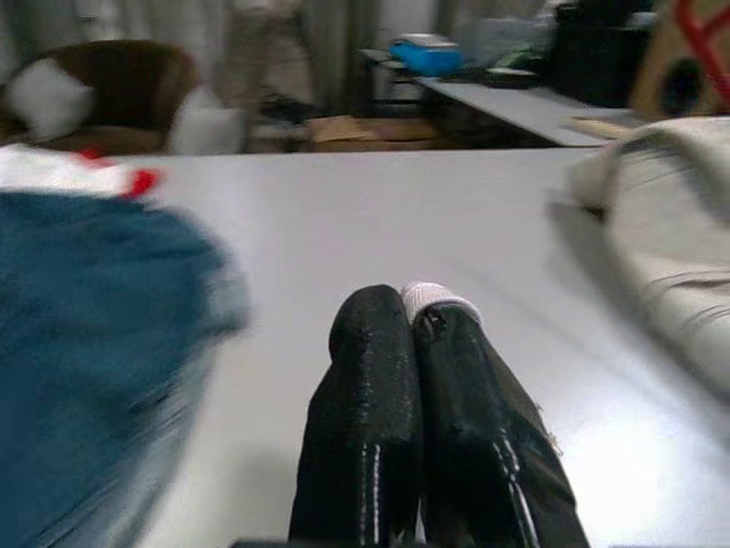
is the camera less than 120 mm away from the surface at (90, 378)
No.
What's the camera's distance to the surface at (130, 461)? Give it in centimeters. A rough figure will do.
23 cm.
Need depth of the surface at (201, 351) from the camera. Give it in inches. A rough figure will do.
12 in.
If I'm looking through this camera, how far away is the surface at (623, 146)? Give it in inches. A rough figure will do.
17 in.
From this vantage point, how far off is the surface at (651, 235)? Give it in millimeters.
388 mm.
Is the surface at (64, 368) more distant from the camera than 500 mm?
No.
